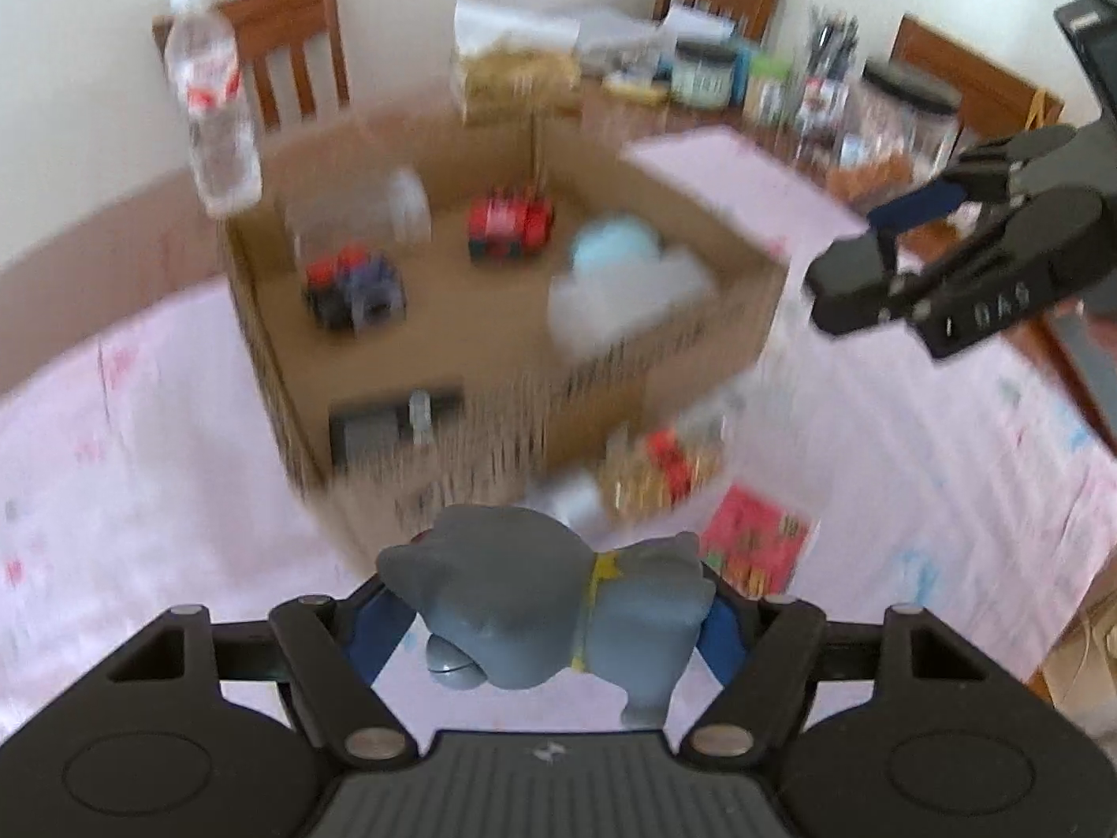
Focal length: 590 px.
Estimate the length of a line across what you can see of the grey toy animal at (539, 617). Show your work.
Real span ≈ 3.8 cm
Edges: (529, 687), (554, 520)
Span in pixels = sqrt((554 - 529)^2 + (687 - 520)^2) = 169 px
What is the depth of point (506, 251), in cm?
35.5
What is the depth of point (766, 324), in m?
0.294
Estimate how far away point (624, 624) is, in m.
0.117
